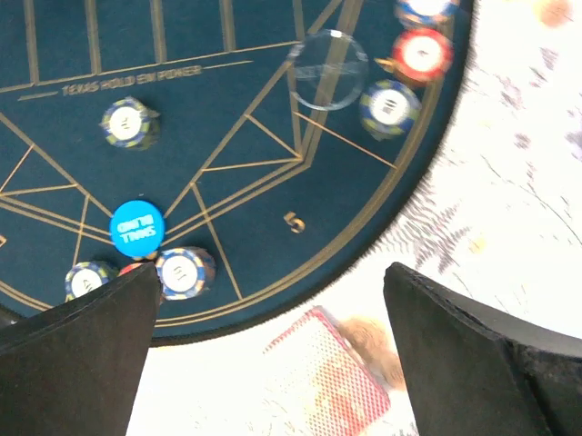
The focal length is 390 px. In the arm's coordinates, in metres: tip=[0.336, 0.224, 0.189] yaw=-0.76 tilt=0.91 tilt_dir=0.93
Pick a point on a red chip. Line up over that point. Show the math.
Red chip: at (423, 54)
Going straight down, the gripper lands at: (306, 249)
Error right in the picture ≈ 0.091 m
Error up in the picture ≈ 0.150 m
Picture right, in the arm's axes = (cos(yaw), sin(yaw)) = (cos(-0.76), sin(-0.76)) = (0.725, -0.689)
Picture up, in the arm's axes = (-sin(yaw), cos(yaw)) = (0.689, 0.725)
Move = error right × picture right + error up × picture up = 0.091 × (0.725, -0.689) + 0.150 × (0.689, 0.725) = (0.169, 0.046) m
New position = tip + move = (0.336, 0.224) + (0.169, 0.046) = (0.505, 0.270) m
Length of the move = √(0.169² + 0.046²) = 0.175 m
Lined up to begin with (within 0.02 m)? 0.175 ≥ 0.02, so no
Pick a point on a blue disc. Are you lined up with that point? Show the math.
Blue disc: at (136, 227)
Going straight down, the gripper lands at: (306, 249)
Error right in the picture ≈ -0.148 m
Error up in the picture ≈ 0.019 m
Picture right, in the arm's axes = (cos(yaw), sin(yaw)) = (cos(-0.76), sin(-0.76)) = (0.725, -0.689)
Picture up, in the arm's axes = (-sin(yaw), cos(yaw)) = (0.689, 0.725)
Move = error right × picture right + error up × picture up = -0.148 × (0.725, -0.689) + 0.019 × (0.689, 0.725) = (-0.094, 0.116) m
New position = tip + move = (0.336, 0.224) + (-0.094, 0.116) = (0.242, 0.340) m
Length of the move = √((-0.094)² + 0.116²) = 0.149 m
Lined up (within 0.02 m)? 0.149 ≥ 0.02, so no
